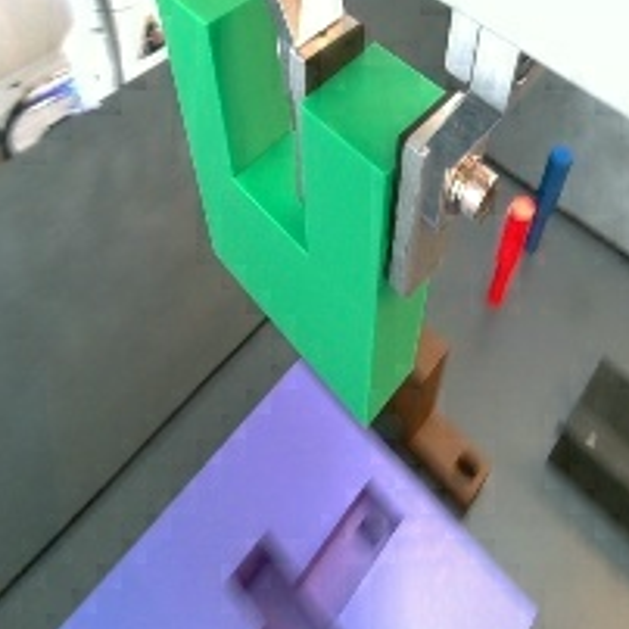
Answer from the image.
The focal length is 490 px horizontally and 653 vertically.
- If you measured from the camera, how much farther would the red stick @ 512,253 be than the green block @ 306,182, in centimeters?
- 31.0 cm
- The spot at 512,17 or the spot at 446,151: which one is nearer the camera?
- the spot at 512,17
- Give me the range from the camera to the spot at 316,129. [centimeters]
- 13.4 cm
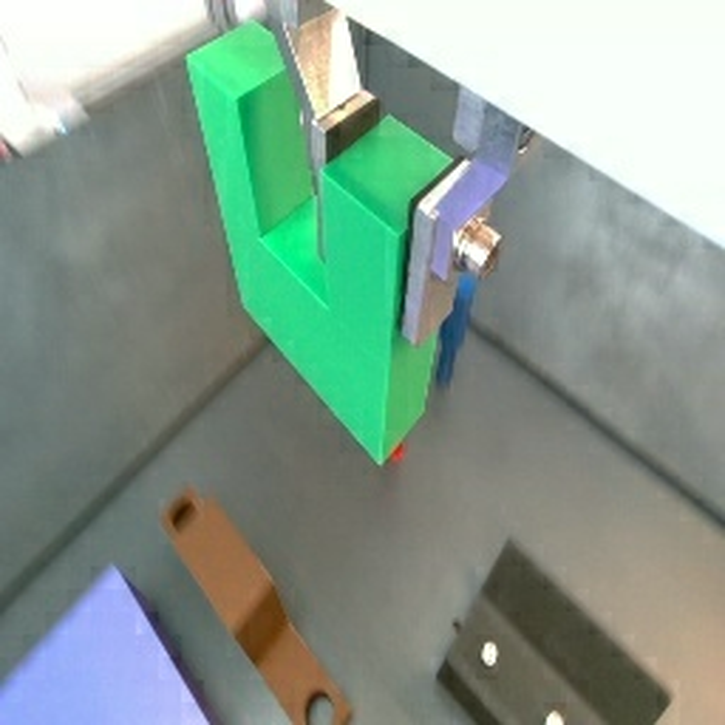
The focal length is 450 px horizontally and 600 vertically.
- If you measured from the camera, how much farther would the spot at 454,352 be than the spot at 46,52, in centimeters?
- 13.5 cm
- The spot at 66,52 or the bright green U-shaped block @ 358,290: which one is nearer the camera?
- the bright green U-shaped block @ 358,290
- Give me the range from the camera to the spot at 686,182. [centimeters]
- 6.0 cm
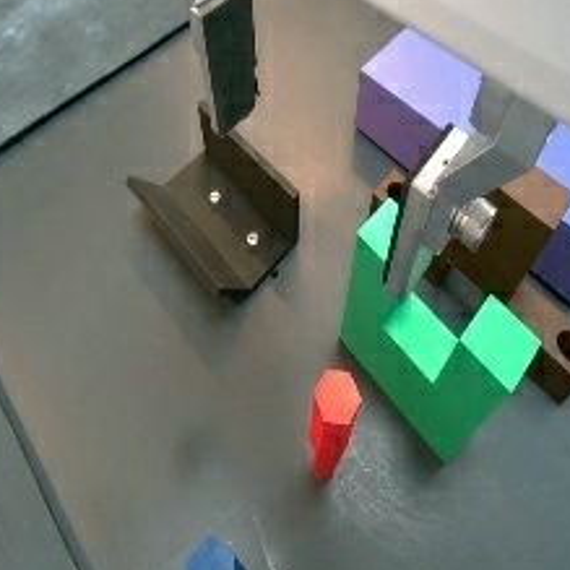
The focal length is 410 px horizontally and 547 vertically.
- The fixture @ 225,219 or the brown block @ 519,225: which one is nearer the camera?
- the brown block
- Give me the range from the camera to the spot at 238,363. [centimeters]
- 30.9 cm
